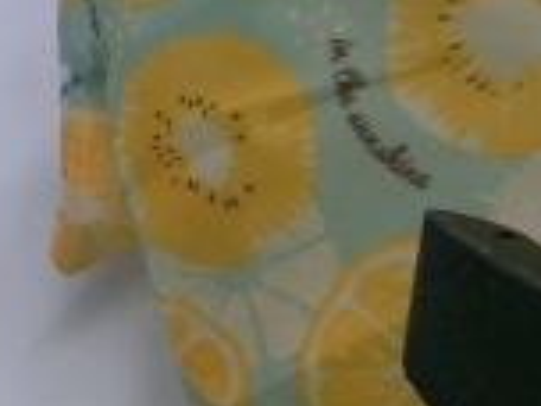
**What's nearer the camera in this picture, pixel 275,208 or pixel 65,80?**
Pixel 275,208 is the nearer one.

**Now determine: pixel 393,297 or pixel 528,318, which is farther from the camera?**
Pixel 393,297 is the more distant one.

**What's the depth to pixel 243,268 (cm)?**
Pixel 243,268 sits about 16.7 centimeters away.

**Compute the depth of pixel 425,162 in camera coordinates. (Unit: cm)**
Roughly 16.2 centimeters.

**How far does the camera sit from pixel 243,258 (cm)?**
Somewhere near 16.7 centimeters.

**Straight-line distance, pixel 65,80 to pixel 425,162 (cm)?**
They're about 9.5 centimeters apart.

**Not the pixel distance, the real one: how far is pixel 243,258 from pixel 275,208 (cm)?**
About 1.3 centimeters, straight-line.

